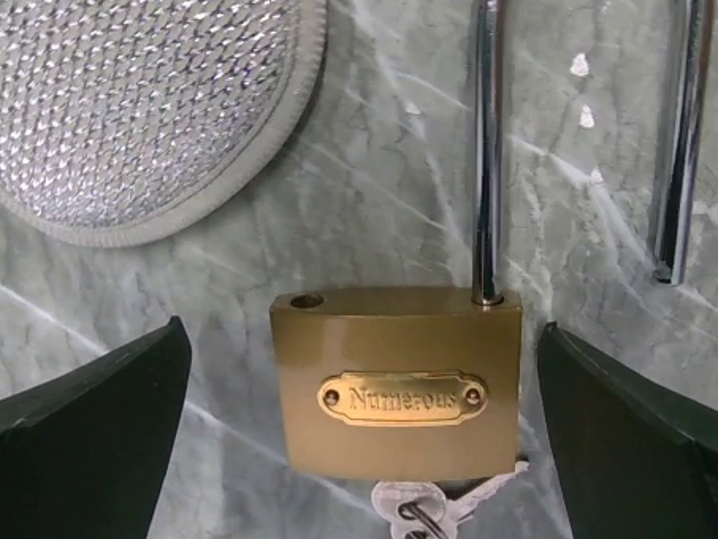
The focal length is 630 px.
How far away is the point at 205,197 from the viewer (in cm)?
13.5

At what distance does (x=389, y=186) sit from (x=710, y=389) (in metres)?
0.09

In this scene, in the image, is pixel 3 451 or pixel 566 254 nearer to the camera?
pixel 3 451

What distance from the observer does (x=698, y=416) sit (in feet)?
0.30

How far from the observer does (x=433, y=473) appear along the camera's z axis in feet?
0.49

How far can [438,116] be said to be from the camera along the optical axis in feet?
0.44

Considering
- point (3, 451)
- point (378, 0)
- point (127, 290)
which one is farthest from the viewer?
point (127, 290)

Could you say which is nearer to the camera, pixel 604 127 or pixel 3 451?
pixel 3 451

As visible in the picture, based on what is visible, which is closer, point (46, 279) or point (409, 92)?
point (409, 92)

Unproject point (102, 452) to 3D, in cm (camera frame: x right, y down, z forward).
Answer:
(-4.4, 3.1, 10.7)

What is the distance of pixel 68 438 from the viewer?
0.316 ft

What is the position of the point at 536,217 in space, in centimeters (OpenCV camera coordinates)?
(4.0, -1.2, 13.9)

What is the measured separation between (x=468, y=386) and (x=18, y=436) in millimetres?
89

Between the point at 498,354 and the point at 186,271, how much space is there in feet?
0.26

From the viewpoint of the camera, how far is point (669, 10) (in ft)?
0.40

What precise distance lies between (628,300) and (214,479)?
4.80 inches

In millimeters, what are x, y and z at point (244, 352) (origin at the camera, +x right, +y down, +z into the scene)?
(-29, 21, 162)

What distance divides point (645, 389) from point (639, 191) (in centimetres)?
5.0

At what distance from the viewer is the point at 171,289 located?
15.8cm

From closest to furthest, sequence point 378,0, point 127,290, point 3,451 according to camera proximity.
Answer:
point 3,451 → point 378,0 → point 127,290

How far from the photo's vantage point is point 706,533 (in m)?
0.07

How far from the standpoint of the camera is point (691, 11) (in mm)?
119

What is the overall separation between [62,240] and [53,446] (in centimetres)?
7.8
